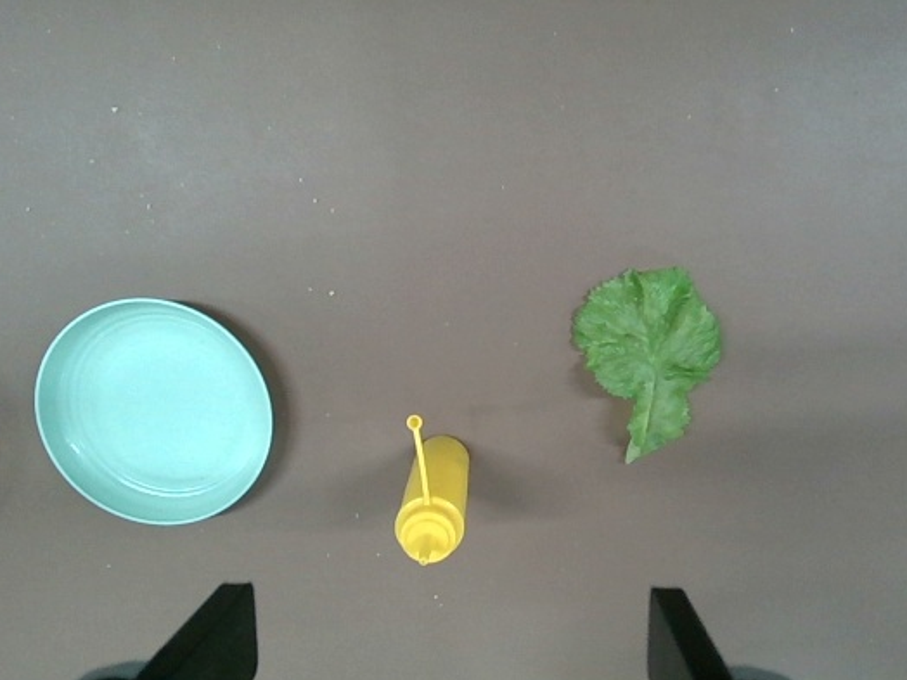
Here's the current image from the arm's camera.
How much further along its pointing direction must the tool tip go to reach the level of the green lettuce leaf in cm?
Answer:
40.9 cm.
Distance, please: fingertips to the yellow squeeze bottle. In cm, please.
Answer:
30.2 cm.
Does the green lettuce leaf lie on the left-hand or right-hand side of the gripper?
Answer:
Right.
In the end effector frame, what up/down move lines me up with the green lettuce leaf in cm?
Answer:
Up: 3.3 cm.
